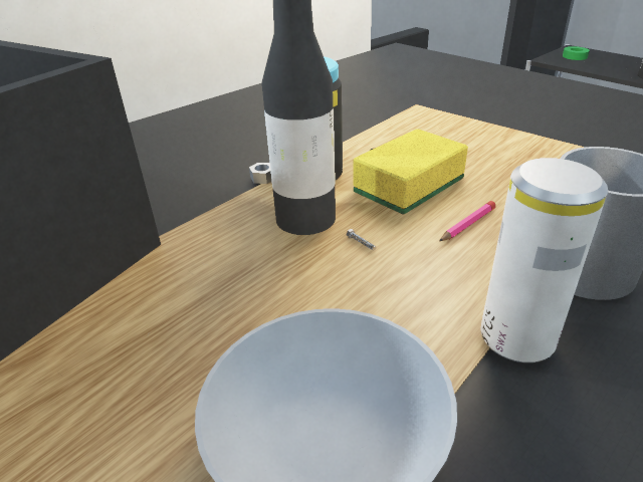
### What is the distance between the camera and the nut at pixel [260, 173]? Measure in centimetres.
56.3cm

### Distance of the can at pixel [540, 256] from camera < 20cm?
No

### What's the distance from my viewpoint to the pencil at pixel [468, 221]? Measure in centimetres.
47.8cm

